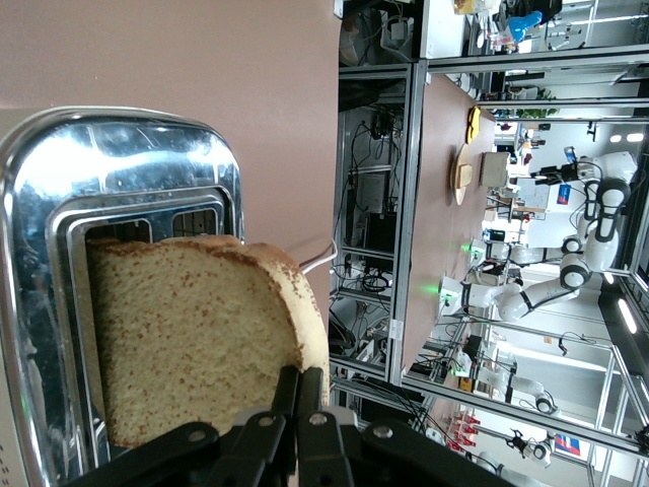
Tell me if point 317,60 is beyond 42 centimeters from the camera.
Yes
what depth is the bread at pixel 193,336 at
17.5 centimeters
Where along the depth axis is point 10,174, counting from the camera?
15.6 centimeters
